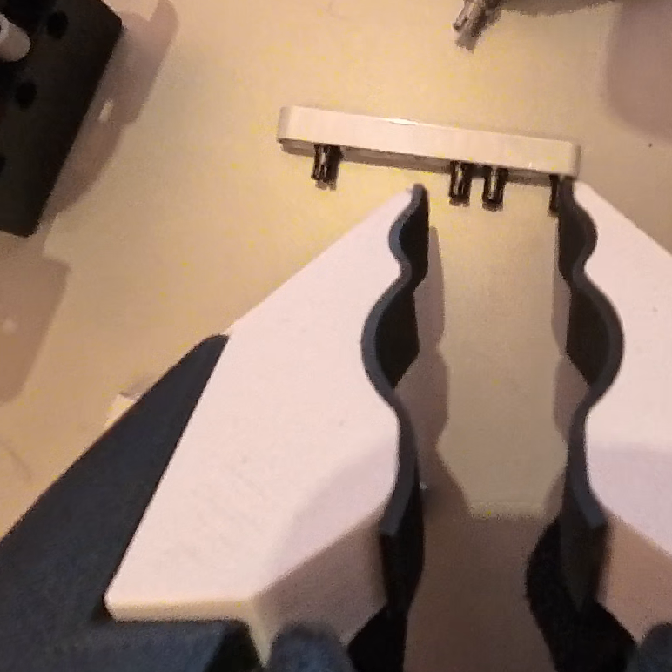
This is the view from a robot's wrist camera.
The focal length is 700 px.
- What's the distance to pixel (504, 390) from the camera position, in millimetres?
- 162 millimetres.
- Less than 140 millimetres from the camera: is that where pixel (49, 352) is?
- Nope.
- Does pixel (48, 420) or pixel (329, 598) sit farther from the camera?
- Pixel (48, 420).
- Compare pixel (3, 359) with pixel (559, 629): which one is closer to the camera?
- Pixel (559, 629).
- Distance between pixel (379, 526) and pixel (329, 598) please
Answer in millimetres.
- 8 millimetres.
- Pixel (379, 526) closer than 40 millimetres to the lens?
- Nope.
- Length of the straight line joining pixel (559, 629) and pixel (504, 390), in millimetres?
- 54 millimetres.
